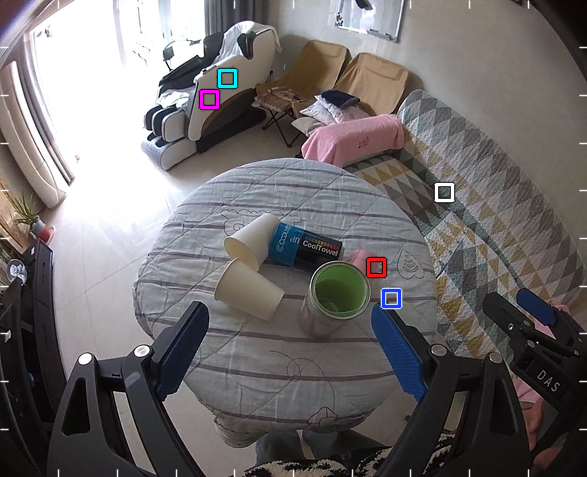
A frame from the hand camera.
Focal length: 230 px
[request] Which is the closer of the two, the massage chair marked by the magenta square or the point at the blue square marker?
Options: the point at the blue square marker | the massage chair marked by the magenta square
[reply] the point at the blue square marker
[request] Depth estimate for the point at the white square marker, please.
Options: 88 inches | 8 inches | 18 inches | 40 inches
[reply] 40 inches
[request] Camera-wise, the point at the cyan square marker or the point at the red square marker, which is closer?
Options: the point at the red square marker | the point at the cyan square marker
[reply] the point at the red square marker
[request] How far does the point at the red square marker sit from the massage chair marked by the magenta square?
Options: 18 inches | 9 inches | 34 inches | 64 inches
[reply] 64 inches
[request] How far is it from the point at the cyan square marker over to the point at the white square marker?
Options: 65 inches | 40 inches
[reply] 65 inches
